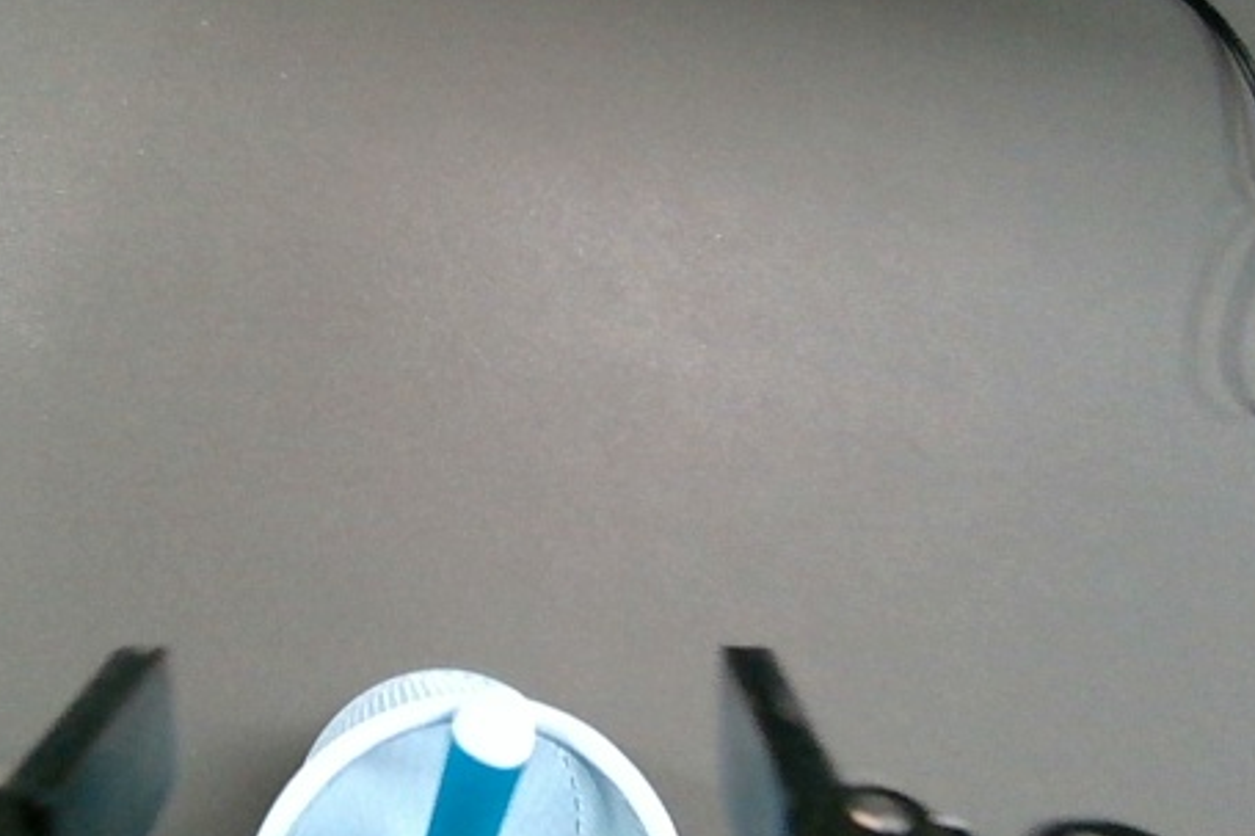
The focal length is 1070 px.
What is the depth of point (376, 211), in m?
0.335
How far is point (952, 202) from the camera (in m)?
0.360
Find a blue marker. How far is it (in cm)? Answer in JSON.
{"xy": [495, 727], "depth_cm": 20.5}
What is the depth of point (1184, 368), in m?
0.357
